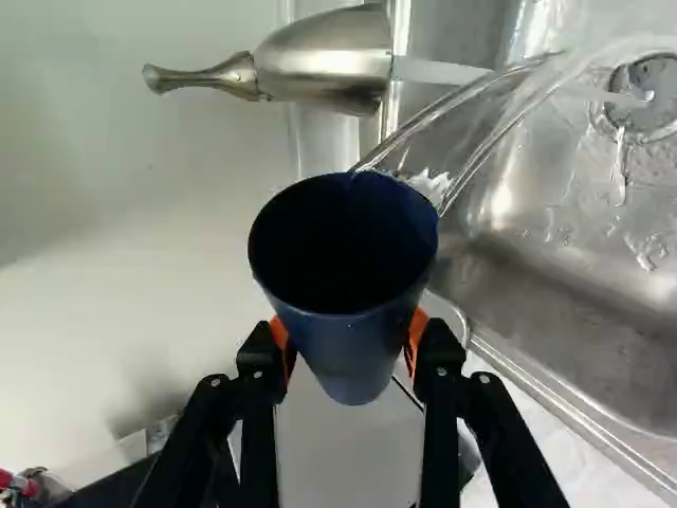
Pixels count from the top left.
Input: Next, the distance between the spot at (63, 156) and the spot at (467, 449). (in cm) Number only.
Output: 70.1
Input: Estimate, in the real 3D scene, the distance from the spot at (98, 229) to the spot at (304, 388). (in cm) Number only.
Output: 40.6
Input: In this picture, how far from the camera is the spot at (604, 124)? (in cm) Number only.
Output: 32.6
